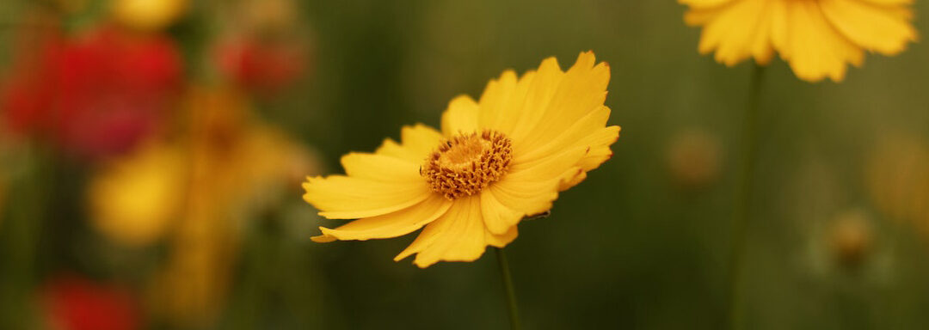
distance between the flower petal at column 388, row 223 and the flower disc florets at column 467, row 163:
16 millimetres
depth of the coreopsis flower at column 476, row 166:
217 millimetres
farther one between the flower disc florets at column 467, row 163 and the surface at column 298, row 221:
the surface at column 298, row 221
the flower petal at column 388, row 223 depth estimate:
211 millimetres
the surface at column 846, row 267 z distance from camera:
295 millimetres
foreground pick, the surface at column 199, row 37 vs the surface at column 796, row 45:
the surface at column 796, row 45
